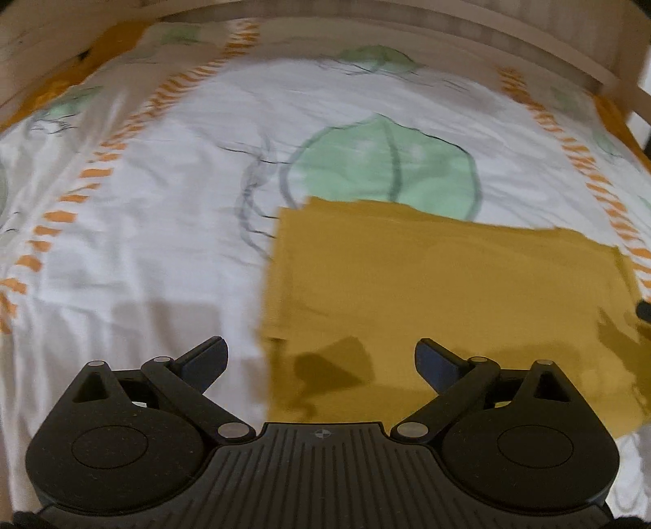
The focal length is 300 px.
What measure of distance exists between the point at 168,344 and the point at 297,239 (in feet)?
0.437

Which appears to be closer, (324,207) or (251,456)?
(251,456)

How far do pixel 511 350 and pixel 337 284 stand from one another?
0.471ft

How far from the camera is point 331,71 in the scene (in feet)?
1.738

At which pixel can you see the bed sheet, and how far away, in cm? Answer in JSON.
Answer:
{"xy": [163, 183], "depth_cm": 29.9}

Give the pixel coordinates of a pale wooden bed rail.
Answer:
(468, 15)

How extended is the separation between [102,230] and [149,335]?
0.153 meters

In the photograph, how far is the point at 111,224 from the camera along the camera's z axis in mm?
260

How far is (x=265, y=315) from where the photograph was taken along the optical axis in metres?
0.206

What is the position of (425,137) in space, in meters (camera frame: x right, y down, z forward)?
(0.142, -0.185, 0.368)

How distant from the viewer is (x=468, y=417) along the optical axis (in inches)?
2.46

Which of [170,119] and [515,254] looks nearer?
[515,254]

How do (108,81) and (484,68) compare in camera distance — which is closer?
(108,81)

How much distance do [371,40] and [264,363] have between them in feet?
2.894

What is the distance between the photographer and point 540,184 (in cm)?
31.6

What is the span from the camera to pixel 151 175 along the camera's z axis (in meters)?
0.307

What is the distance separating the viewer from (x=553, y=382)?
72 millimetres

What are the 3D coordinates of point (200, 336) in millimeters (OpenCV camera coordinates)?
(-84, 44, 195)

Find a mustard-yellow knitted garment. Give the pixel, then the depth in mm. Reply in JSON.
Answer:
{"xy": [448, 293], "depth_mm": 220}

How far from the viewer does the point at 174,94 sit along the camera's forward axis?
46.0 centimetres
